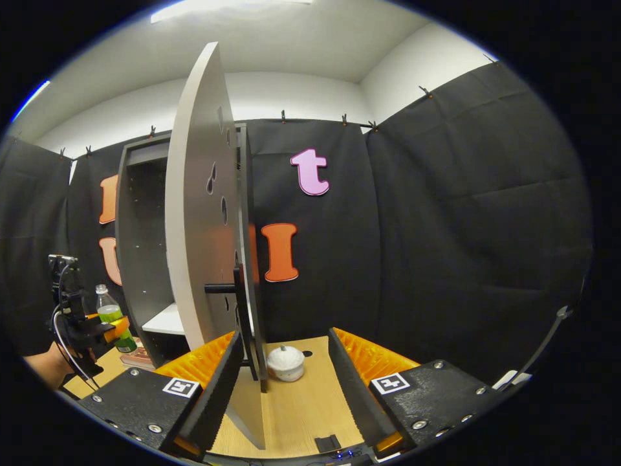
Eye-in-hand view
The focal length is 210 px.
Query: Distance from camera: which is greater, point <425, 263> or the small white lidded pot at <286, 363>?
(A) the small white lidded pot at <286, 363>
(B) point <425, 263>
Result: B
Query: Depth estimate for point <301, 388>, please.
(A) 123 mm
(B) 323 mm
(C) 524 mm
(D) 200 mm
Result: C
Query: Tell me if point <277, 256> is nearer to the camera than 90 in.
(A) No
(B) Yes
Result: B
